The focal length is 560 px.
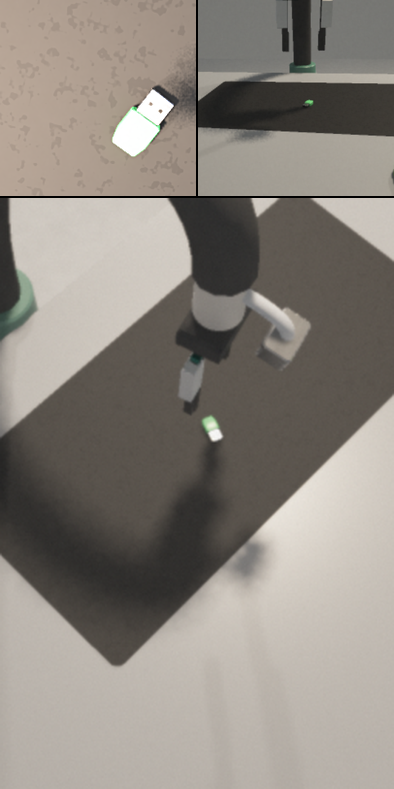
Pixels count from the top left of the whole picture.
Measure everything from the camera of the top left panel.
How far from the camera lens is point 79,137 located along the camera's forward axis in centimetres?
25.6

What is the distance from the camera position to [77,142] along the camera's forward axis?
25.7 centimetres

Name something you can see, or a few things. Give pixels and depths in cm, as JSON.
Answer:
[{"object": "USB stick", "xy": [142, 122], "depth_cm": 24.3}]

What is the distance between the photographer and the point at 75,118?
0.26 m

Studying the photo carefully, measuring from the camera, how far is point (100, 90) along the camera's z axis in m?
0.25

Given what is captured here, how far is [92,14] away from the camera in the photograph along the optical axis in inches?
9.62

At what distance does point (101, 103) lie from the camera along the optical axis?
25.2 centimetres
